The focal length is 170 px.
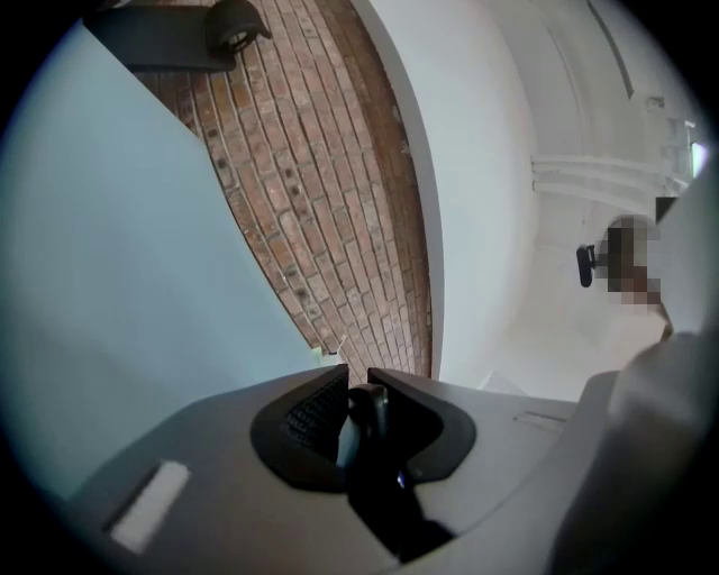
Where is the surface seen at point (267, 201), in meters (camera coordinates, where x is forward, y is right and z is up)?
(0.461, -0.285, 0.261)

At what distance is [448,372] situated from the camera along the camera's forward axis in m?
1.219

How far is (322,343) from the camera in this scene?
0.750 m

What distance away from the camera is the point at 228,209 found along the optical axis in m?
0.408

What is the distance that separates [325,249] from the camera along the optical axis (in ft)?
1.970

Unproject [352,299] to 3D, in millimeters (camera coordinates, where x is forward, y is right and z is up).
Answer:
(731, -32, -61)

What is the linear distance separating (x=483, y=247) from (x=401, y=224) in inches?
19.96

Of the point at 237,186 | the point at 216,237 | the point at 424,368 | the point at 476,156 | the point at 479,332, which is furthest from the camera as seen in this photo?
the point at 424,368

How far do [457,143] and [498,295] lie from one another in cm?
112.9

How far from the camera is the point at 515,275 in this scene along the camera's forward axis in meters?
1.188

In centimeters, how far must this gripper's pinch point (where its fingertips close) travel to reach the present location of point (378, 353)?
91.8

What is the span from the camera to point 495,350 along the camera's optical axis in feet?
5.292

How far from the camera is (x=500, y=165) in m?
0.655

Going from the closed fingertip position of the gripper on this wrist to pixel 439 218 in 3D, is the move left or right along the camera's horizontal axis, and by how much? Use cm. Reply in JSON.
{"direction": "right", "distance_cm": 30.6}

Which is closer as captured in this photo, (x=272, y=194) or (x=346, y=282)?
(x=272, y=194)

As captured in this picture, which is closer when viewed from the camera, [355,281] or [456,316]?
[355,281]

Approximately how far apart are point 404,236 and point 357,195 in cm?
28.1

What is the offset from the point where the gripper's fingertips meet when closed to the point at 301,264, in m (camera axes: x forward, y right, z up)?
(0.473, -0.213, 0.127)

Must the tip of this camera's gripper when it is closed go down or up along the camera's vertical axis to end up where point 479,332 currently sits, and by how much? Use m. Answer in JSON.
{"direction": "down", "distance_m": 0.332}

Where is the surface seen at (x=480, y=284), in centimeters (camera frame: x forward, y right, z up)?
(90.8, 73.4, 0.3)

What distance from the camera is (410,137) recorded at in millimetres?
507

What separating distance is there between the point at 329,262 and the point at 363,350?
534 mm

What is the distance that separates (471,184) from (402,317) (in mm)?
743

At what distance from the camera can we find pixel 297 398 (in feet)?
0.218

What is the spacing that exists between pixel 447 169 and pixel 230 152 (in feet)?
2.423

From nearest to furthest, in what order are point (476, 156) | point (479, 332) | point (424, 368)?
point (476, 156), point (479, 332), point (424, 368)

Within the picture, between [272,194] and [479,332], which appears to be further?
[479,332]
